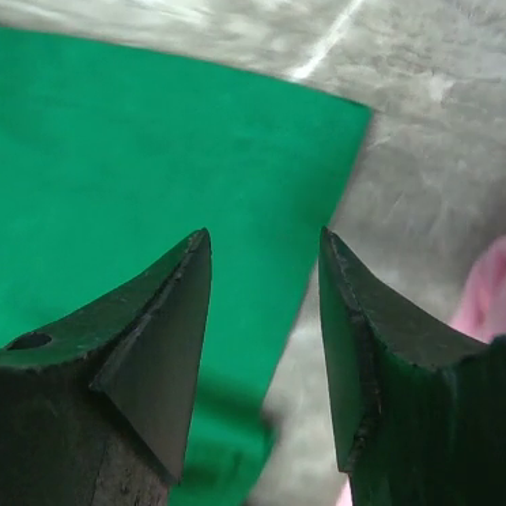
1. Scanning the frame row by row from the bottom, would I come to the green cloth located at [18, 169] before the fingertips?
No.
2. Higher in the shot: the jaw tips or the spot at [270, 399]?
The jaw tips are higher in the shot.
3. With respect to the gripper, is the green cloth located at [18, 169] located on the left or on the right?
Left, as far as I can tell.
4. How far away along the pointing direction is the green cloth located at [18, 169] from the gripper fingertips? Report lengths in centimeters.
4.0 centimeters in the pointing direction.
